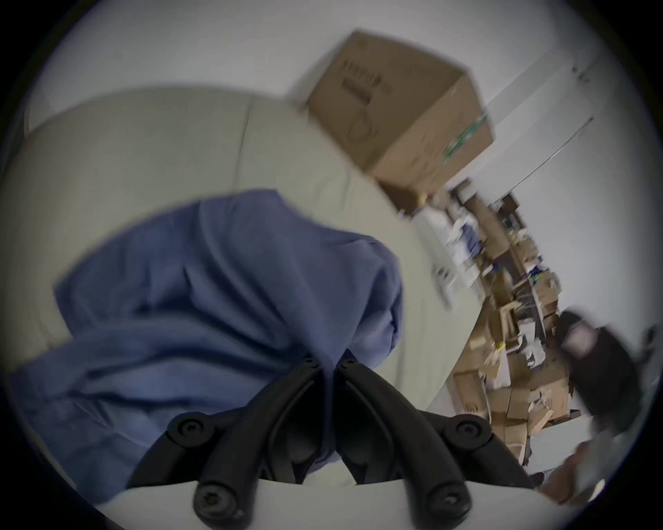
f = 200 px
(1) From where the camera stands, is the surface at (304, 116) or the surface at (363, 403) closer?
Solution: The nearer one is the surface at (363, 403).
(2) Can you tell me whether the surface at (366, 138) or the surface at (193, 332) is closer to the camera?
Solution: The surface at (193, 332), it seems.
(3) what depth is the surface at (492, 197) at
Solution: Somewhere near 184.1 cm.
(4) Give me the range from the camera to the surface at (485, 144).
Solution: 57.0 cm.
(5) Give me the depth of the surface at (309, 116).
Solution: Around 54.1 cm.
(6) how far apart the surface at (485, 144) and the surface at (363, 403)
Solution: It's about 101.7 cm.
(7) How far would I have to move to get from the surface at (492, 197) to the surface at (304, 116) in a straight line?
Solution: Straight line: 254.2 cm.
